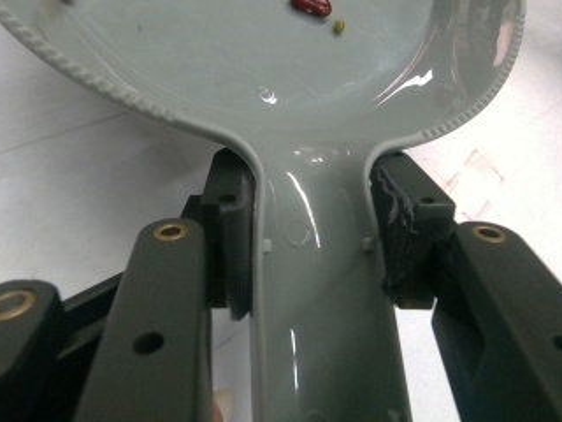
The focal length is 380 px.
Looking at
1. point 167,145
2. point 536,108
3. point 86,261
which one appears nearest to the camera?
point 86,261

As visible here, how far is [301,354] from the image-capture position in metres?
0.076

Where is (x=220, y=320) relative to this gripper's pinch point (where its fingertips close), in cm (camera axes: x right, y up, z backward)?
(-2.6, -4.2, -2.4)

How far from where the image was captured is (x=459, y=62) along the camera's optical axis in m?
0.112

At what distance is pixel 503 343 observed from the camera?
5.7 centimetres

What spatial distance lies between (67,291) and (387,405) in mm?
99

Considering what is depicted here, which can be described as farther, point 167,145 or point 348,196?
point 167,145

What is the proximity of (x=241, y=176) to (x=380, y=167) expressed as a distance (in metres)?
0.033

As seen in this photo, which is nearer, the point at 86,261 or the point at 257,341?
the point at 257,341

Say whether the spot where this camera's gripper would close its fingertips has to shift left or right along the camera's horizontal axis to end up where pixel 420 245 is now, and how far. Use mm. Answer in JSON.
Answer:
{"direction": "right", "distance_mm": 23}

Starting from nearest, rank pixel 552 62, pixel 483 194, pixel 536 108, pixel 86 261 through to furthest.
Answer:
pixel 86 261 < pixel 483 194 < pixel 536 108 < pixel 552 62

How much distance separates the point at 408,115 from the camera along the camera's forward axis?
0.348ft

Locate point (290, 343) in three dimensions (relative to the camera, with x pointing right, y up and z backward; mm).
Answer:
(2, -27, -77)

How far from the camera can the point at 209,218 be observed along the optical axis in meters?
0.077

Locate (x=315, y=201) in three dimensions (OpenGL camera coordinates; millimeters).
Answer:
(8, 2, -92)

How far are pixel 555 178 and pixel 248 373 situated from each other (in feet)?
0.727

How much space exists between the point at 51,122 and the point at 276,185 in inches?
3.71

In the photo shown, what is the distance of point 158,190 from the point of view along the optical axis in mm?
141

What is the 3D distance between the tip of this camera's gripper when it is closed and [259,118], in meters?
0.026

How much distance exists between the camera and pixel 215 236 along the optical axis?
7.8cm

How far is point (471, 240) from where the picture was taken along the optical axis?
0.075m

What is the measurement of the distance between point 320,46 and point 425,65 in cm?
3.4

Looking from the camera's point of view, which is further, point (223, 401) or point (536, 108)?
point (536, 108)

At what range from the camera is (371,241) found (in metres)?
0.087

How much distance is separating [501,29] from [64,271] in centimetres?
15.4

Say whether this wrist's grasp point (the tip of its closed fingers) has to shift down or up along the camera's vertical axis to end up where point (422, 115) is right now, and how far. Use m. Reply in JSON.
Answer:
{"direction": "up", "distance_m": 0.022}

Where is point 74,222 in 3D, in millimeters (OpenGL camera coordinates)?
(-68, -4, -126)
